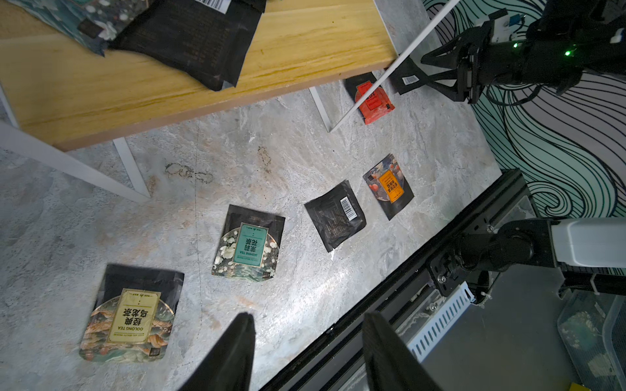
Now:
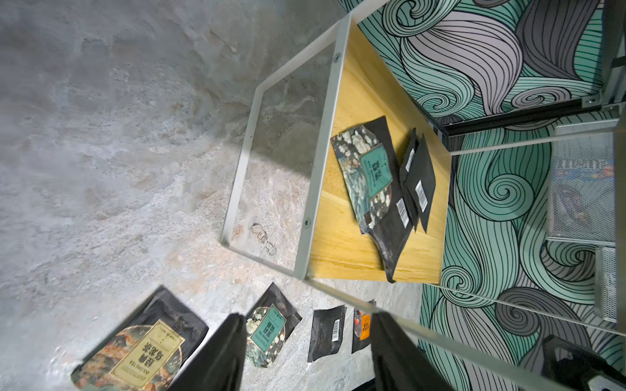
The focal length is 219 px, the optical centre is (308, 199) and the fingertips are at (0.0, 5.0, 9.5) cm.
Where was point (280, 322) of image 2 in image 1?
[261, 233]
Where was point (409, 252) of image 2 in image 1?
[276, 45]
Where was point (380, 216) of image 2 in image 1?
[130, 18]
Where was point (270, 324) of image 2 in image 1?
[249, 240]
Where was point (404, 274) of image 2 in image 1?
[288, 76]
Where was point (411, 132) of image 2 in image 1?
out of view
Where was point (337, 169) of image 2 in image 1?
out of view
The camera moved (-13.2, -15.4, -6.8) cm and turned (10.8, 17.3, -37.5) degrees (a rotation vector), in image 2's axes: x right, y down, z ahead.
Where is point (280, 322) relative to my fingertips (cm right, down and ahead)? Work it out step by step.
Match in image 1: (261, 233)
Lens distortion: small
Corrected for the turn = (261, 233) rotated by (-10.8, -17.3, 37.5) degrees = (158, 216)
Shift in x = 158 - 280 = -122 px
Pixels from centre = 158 - 308 = -150 px
Depth = (focal length * move right - pixels from centre * move ahead) / shift = (219 * (-13.2) - (-150) * (-6.8)) / (-122) = (-2890.8 - 1020) / (-122) = -3910.8 / (-122) = 32.1 cm
Right of the camera ≈ -4.1 cm
Down from the camera ≈ 16.9 cm
Offset = (right, down, depth) - fingertips = (-4.1, 16.9, 32.1) - (0.0, 5.0, 9.5) = (-4.1, 11.9, 22.6) cm
Between the fingers? no
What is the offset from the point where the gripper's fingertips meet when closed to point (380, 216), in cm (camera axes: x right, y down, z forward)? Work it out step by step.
Match in image 1: (130, 18)
Lens distortion: small
Corrected for the turn = (130, 18) rotated by (-10.8, -17.3, 37.5) degrees = (202, -40)
Shift in y = -40 - 216 = -256 px
Pixels from centre = -40 - 199 = -239 px
Depth = (focal length * move down - pixels from centre * move ahead) / shift = (219 * (-15.4) - (-239) * (-6.8)) / (-256) = (-3372.6 - 1625.2) / (-256) = -4997.8 / (-256) = 19.5 cm
Right of the camera = (x - centre x) * depth / focal length = (380 - 308) * 19.5 / 219 = 6.4 cm
Down from the camera = (y - centre y) * depth / focal length = (216 - 199) * 19.5 / 219 = 1.5 cm
Offset = (right, down, depth) - fingertips = (6.4, 1.5, 19.5) - (0.0, 5.0, 9.5) = (6.4, -3.5, 10.0) cm
Between the fingers? no
